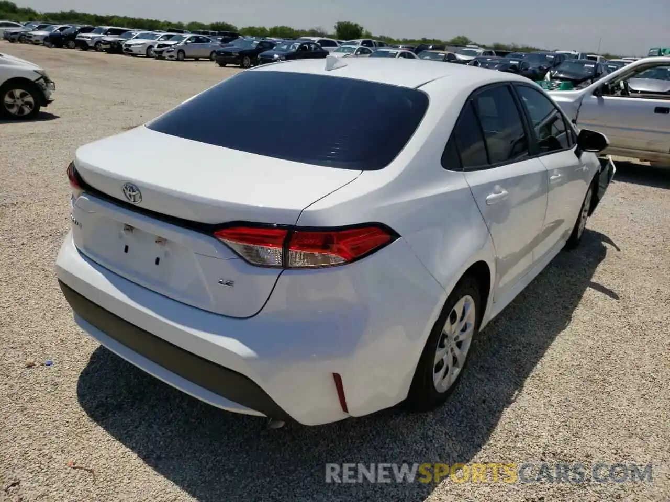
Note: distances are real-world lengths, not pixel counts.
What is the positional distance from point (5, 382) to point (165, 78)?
19934 millimetres

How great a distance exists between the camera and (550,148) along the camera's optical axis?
390 cm

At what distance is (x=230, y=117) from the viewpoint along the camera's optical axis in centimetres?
286

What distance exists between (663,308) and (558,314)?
91 cm

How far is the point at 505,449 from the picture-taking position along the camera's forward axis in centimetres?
268

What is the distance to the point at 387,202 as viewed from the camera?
7.31 ft

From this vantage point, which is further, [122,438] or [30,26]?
[30,26]

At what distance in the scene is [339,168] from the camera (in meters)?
2.33

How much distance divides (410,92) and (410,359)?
1.35 metres

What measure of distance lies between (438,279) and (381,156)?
1.95 feet

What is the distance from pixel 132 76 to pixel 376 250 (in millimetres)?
21429

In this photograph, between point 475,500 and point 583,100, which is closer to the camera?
point 475,500

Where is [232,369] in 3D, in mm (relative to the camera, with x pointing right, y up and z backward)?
(-388, -450, -2086)

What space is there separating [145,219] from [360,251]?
0.90 meters

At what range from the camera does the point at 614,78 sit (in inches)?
321

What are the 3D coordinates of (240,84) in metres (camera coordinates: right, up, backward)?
(-0.56, 0.98, -3.26)

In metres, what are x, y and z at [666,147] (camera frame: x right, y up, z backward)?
(4.65, 1.45, -7.75)

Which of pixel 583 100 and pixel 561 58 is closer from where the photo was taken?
pixel 583 100

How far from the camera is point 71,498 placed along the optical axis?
2.25 metres

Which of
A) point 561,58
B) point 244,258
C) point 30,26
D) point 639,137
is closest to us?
point 244,258

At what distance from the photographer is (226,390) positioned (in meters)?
2.17

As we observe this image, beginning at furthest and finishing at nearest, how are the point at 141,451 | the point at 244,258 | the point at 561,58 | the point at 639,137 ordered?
the point at 561,58 > the point at 639,137 > the point at 141,451 > the point at 244,258

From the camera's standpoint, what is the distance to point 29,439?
8.36 ft
